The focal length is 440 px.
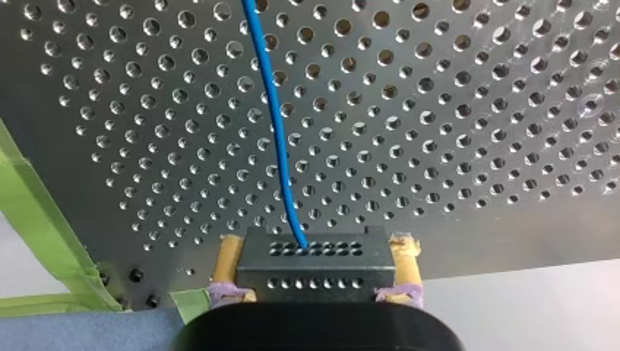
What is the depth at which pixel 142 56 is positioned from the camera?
243 millimetres

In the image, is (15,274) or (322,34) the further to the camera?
(15,274)

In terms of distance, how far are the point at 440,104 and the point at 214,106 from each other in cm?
13.2

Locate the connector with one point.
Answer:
(315, 266)

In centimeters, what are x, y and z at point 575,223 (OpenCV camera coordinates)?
(17.8, 2.4, 29.9)

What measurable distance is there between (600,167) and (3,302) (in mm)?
459

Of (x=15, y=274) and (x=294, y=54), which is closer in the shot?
(x=294, y=54)

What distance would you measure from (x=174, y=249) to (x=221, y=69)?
5.80 inches

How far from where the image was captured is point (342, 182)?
0.940 feet

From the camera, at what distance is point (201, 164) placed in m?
0.283

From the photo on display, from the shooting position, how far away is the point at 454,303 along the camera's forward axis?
36.1 centimetres

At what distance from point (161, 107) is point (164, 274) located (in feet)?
0.475

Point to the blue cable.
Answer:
(278, 125)

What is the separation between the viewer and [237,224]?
1.034ft

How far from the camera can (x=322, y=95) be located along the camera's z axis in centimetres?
25.2

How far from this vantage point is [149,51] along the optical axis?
24.1 cm

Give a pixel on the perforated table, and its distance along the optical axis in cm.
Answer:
[454, 125], 26.0 cm

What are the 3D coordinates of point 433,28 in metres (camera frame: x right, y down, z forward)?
(0.063, -0.082, 0.228)

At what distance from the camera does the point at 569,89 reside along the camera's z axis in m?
0.247
